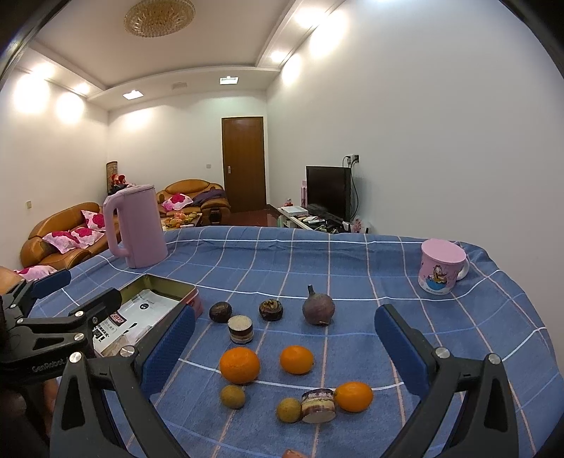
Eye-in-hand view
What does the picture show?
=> A gripper's dark jaws reach over a cloth-covered table holding fruit, small round items, a box, a pitcher and a mug, with a living room behind.
What is the distance between the camera and the point at column 212, row 373 (cm)? Digits only.
=> 22.1
Is the distance from the camera to the point at column 139, row 303 smaller than the distance from the camera to the point at column 283, row 234?
=> yes
Which has more distance from the camera: the pink cartoon mug at column 440, row 269 or the point at column 201, row 76?
=> point at column 201, row 76
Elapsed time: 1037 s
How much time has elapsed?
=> The elapsed time is 1037 s.
Does the purple beet-like fruit at column 318, row 309 lie farther from the camera than the point at column 181, row 169?
=> no
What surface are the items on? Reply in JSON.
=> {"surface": "table with a blue striped cloth"}
